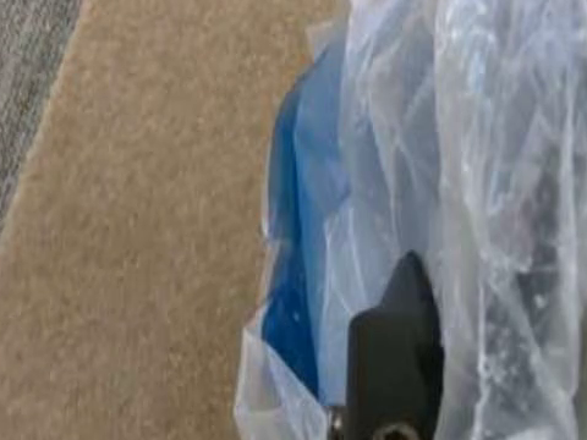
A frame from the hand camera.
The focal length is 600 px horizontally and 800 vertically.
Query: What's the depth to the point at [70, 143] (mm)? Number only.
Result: 422
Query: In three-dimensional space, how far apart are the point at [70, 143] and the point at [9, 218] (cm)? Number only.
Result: 5.3
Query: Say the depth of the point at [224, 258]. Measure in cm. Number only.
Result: 38.8
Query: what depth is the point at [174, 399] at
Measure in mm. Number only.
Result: 357
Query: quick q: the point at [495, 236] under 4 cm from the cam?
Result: No
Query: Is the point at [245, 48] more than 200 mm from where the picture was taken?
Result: Yes
